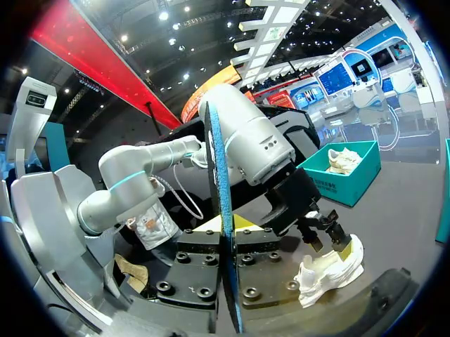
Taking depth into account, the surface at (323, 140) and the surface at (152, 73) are 7.1 meters apart.
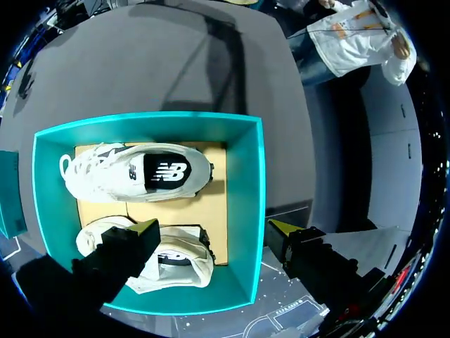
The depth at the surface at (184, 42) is 0.3 meters.
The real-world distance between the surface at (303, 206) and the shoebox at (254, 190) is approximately 0.3 meters.
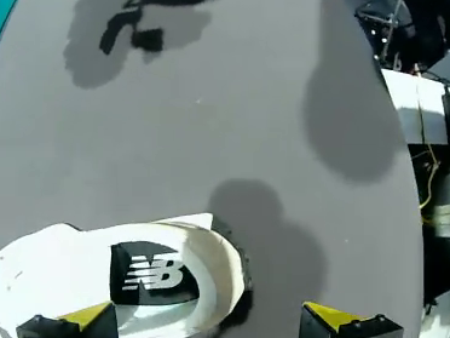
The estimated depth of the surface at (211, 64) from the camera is 0.3 meters.
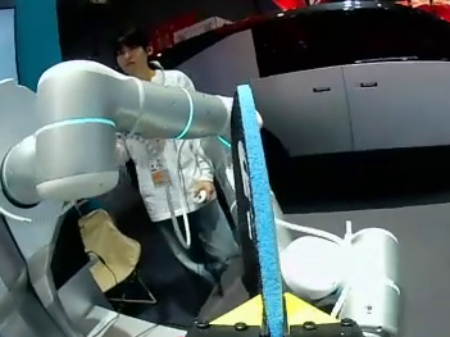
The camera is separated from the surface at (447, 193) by 1.9 meters.
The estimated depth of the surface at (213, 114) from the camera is 0.5 meters.
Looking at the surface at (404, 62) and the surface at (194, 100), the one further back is the surface at (404, 62).
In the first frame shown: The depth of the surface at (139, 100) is 5.1 meters.
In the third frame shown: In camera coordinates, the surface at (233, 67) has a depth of 0.3 meters.
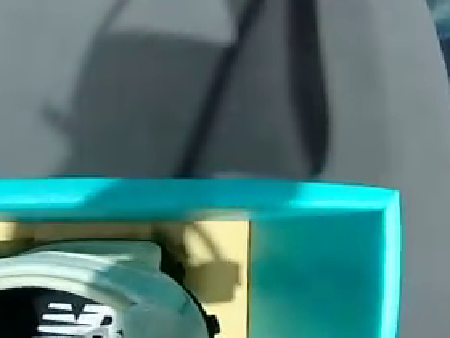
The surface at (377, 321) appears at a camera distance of 0.1 meters.
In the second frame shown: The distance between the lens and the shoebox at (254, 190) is 0.2 meters.
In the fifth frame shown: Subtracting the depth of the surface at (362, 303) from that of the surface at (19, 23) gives 0.1 meters.
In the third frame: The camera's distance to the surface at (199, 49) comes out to 0.3 meters.
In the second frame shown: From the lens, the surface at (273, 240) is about 0.1 meters away.
